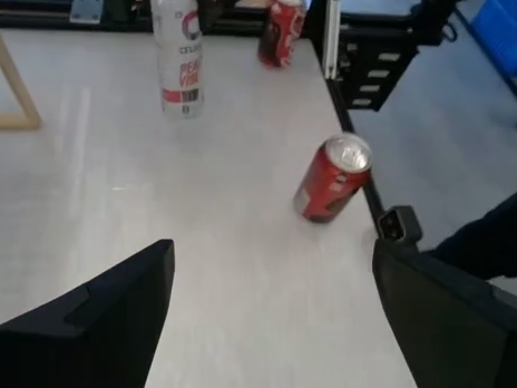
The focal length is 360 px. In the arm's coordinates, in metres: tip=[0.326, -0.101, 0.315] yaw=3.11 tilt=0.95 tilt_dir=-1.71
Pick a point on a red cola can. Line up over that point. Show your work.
Red cola can: pixel (339, 170)
Where the gripper would land: (202, 379)
Gap right in the image ≈ 0.130 m
Gap up in the image ≈ 0.192 m
Image right, in the arm's axes = (cos(yaw), sin(yaw)) = (cos(3.11), sin(3.11)) = (-1.000, 0.032)
Image up, in the arm's axes = (-sin(yaw), cos(yaw)) = (-0.032, -1.000)
Move = gap right × image right + gap up × image up = 0.130 × (-1.000, 0.032) + 0.192 × (-0.032, -1.000) = (-0.136, -0.188) m
New position = tip + move = (0.326, -0.101) + (-0.136, -0.188) = (0.190, -0.289) m
Distance to move = √((-0.136)² + (-0.188)²) = 0.232 m
Lined up to begin with (within 0.02 m)? 0.232 ≥ 0.02, so no
